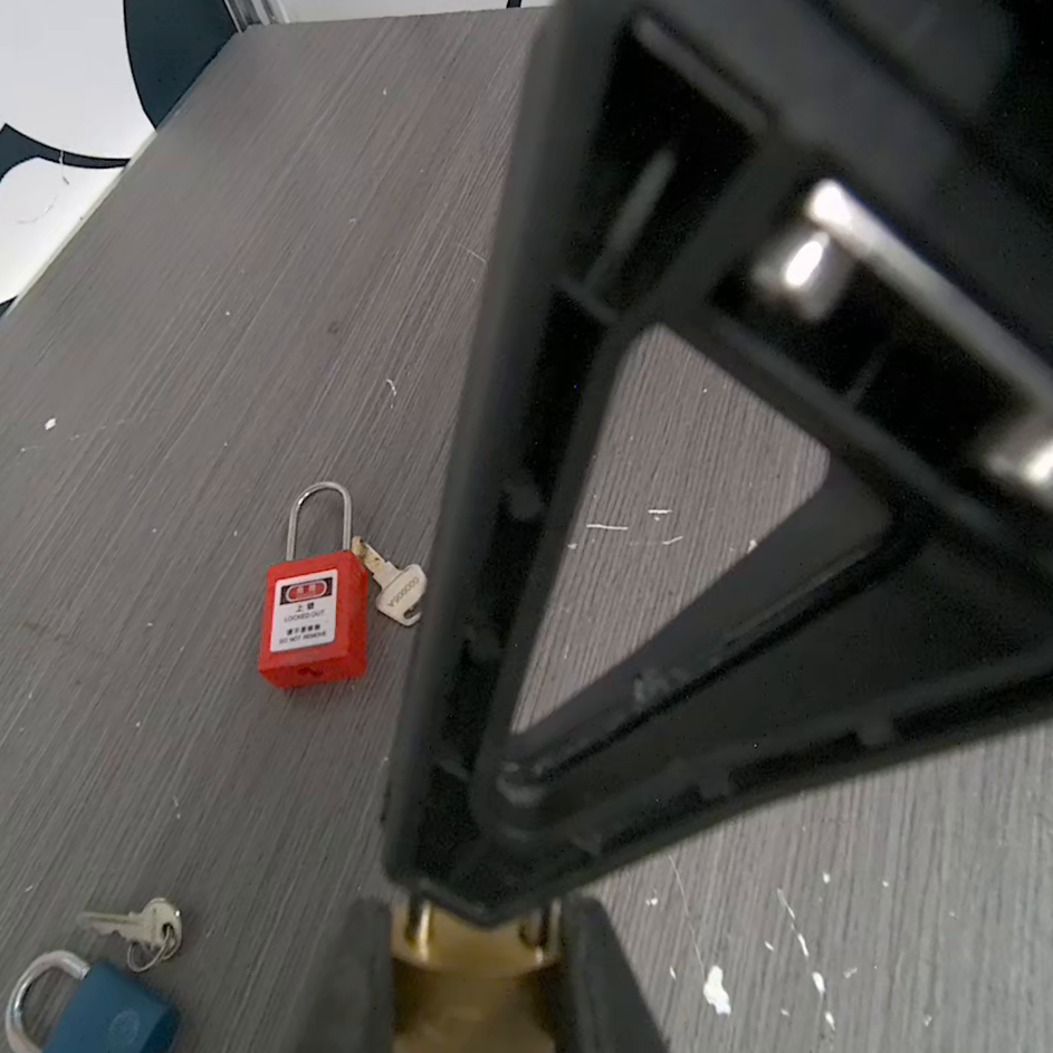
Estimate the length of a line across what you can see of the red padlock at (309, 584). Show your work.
Physical size ≈ 4.2 cm
Opposite edges: (268, 584), (366, 586)
Size in pixels = √((366 − 268)² + (586 − 584)²) = 98 px
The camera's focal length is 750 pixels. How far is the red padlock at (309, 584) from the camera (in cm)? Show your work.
Distance = focal length × physical size / size in pixels = 750 × 4.2 / 98 = 32.1 cm
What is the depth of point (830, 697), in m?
0.066
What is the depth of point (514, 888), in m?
0.079
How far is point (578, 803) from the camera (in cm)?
7.5
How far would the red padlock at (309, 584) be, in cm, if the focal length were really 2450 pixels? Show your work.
Distance = focal length × physical size / size in pixels = 2450 × 4.2 / 98 = 105.0 cm
